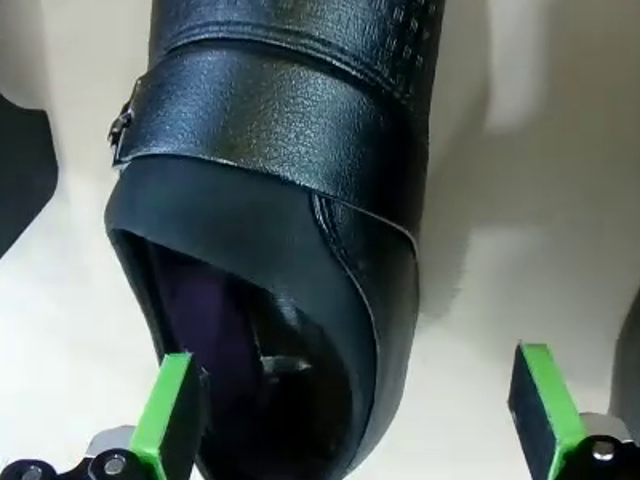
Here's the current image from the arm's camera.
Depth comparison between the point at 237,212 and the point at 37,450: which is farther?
the point at 37,450
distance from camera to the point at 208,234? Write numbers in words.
eleven centimetres
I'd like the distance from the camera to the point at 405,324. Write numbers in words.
fourteen centimetres
